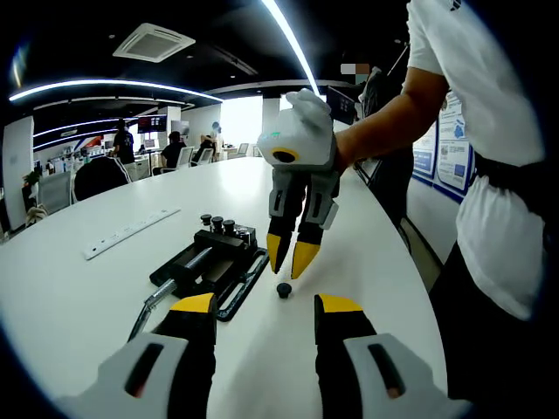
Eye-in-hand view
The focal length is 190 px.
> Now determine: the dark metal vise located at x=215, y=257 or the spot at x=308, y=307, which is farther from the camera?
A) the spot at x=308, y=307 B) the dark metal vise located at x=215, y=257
B
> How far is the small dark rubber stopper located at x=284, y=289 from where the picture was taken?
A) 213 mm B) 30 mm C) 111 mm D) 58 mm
A
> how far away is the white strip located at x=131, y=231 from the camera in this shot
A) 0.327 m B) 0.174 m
A
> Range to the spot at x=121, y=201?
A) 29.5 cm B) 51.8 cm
B
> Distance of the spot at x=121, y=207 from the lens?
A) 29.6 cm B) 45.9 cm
B
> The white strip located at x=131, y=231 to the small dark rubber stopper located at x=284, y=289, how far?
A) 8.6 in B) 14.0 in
B
